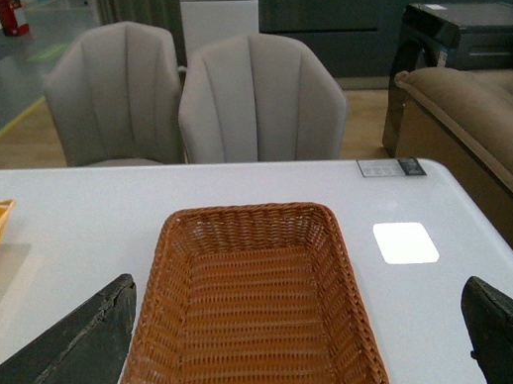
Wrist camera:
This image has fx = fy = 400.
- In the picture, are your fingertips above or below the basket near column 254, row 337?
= above
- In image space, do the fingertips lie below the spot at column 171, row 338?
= no
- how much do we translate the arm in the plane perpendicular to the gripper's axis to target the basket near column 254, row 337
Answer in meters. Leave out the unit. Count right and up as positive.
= [-0.024, -0.306]
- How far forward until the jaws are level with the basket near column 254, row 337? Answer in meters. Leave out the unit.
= 0.244
